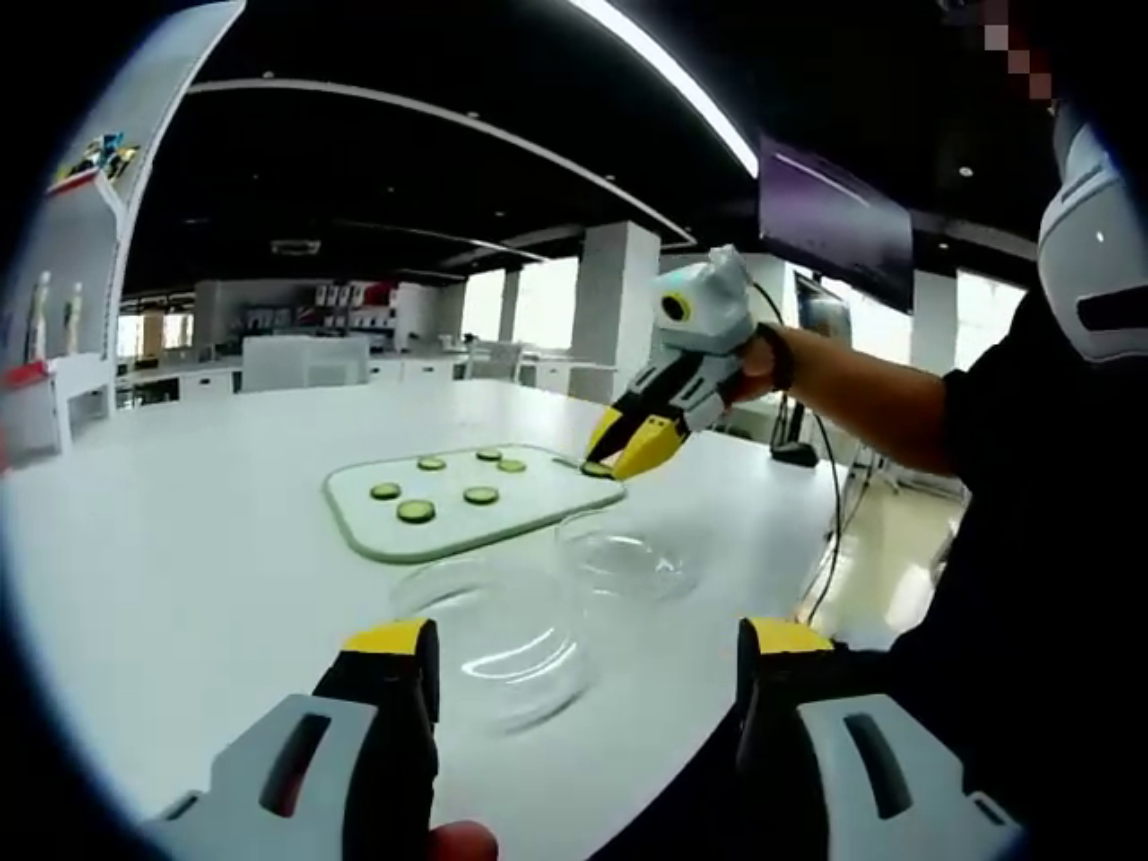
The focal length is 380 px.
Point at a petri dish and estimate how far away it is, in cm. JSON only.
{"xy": [619, 555], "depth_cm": 27.7}
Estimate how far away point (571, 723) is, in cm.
12.7
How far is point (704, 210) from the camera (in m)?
3.697
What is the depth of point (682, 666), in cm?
16.6
